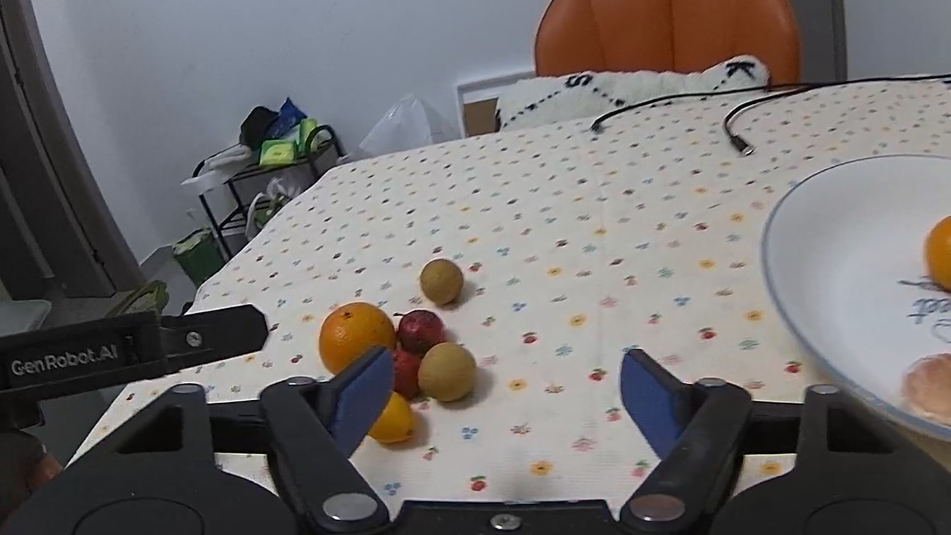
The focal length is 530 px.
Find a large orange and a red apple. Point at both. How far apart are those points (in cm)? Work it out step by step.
Large orange: pixel (351, 329), depth ≈ 24.9 cm
Red apple: pixel (421, 329), depth ≈ 26.1 cm
Gap across the image ≈ 3.4 cm
Depth gap = 26.1 − 24.9 = 1.2 cm
Total distance = √(gap across the image² + depth gap²) = √(3.4² + 1.2²) = 3.6 cm
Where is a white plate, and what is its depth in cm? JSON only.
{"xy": [847, 278], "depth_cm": 22.4}
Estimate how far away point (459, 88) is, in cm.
173.7
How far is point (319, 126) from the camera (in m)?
1.794
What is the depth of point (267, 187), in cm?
193.9
